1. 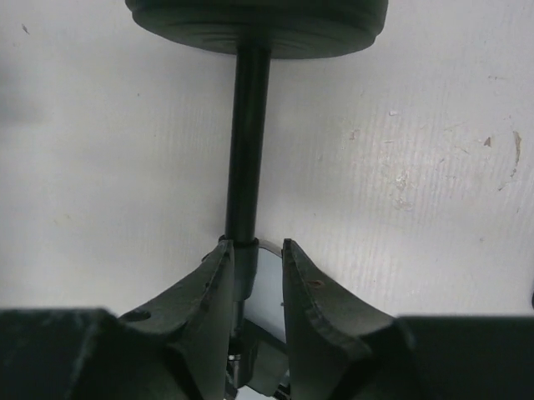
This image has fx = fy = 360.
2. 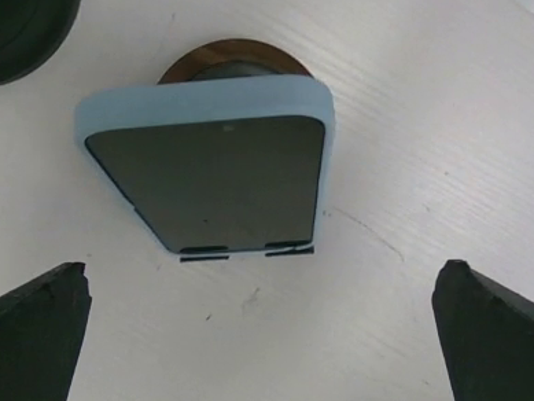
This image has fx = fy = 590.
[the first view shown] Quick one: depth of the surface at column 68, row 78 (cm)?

Its depth is about 23.9cm.

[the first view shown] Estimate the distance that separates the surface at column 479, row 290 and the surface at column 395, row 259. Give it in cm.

Estimated: 5.7cm.

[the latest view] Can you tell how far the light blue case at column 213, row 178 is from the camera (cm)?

Around 20.2cm.

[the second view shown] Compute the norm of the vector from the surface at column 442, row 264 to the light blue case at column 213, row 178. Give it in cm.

I'd say 17.0cm.

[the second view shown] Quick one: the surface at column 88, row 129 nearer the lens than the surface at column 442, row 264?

yep

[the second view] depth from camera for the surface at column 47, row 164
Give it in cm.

Roughly 30.9cm from the viewpoint.

